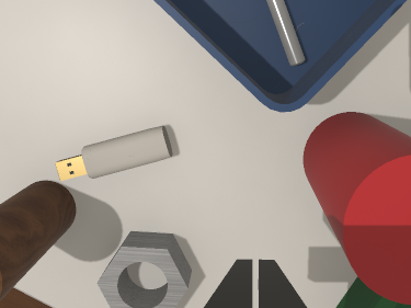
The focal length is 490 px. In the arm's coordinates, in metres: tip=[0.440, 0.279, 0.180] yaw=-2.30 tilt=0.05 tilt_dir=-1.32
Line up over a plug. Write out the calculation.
Plug: at (117, 155)
Spot straight below the gripper: (249, 184)
Gap right in the picture ≈ -0.054 m
Gap up in the picture ≈ 0.016 m
Picture right, in the arm's axes = (cos(yaw), sin(yaw)) = (cos(-2.30), sin(-2.30)) = (-0.666, -0.746)
Picture up, in the arm's axes = (-sin(yaw), cos(yaw)) = (0.746, -0.666)
Move = gap right × picture right + gap up × picture up = -0.054 × (-0.666, -0.746) + 0.016 × (0.746, -0.666) = (0.048, 0.030) m
Target = tip + move = (0.440, 0.279) + (0.048, 0.030) = (0.488, 0.309) m
Length of the move = √(0.048² + 0.030²) = 0.057 m
Lined up already (within 0.02 m)? 0.057 ≥ 0.02, so no
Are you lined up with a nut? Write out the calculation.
Nut: at (137, 297)
Spot straight below the gripper: (249, 184)
Gap right in the picture ≈ -0.047 m
Gap up in the picture ≈ -0.046 m
Picture right, in the arm's axes = (cos(yaw), sin(yaw)) = (cos(-2.30), sin(-2.30)) = (-0.666, -0.746)
Picture up, in the arm's axes = (-sin(yaw), cos(yaw)) = (0.746, -0.666)
Move = gap right × picture right + gap up × picture up = -0.047 × (-0.666, -0.746) + (-0.046) × (0.746, -0.666) = (-0.003, 0.066) m
Target = tip + move = (0.440, 0.279) + (-0.003, 0.066) = (0.437, 0.345) m
Length of the move = √((-0.003)² + 0.066²) = 0.066 m
Lined up (within 0.02 m)? 0.066 ≥ 0.02, so no
